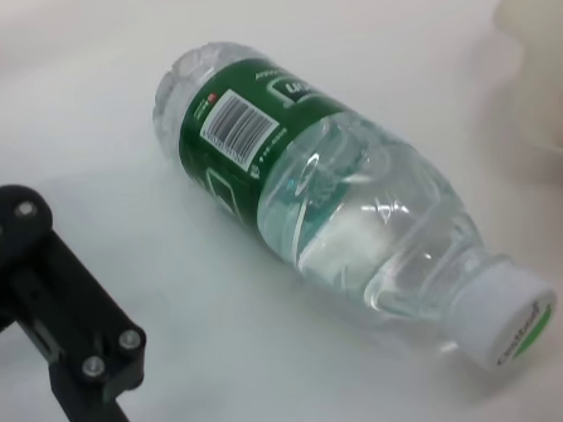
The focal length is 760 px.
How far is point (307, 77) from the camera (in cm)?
38.3
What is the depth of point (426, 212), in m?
0.25
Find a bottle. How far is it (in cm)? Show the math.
Position in the image: (346, 221)
Edge pixels: (298, 271), (402, 141)
Span in pixels = √((402 − 298)² + (271 − 141)²) = 166 px
Real span ≈ 5.8 cm
Depth = focal length × real span ÷ span in pixels = 760 × 5.8 ÷ 166 = 26.6 cm
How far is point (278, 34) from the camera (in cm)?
41.3
